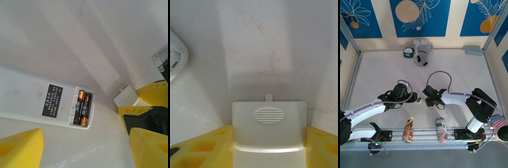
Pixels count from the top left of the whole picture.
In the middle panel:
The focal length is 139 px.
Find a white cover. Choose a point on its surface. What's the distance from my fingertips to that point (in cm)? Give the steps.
Where the fingertips would meet: pixel (270, 133), depth ≈ 9.4 cm
White cover: pixel (269, 123), depth ≈ 8.8 cm
Ahead = object depth - fingertip depth = 8.8 - 9.4 = -0.6 cm
Right of the fingertips ≈ -0.1 cm
Down from the fingertips ≈ -0.9 cm
Total distance = √(ahead² + right² + down²) = √((-0.6)² + (-0.1)² + (-0.9)²) = 1.1 cm
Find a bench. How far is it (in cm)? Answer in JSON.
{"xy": [325, 52], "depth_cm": 8.9}
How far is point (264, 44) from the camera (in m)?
0.089
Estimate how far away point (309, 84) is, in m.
0.091
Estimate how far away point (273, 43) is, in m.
0.089
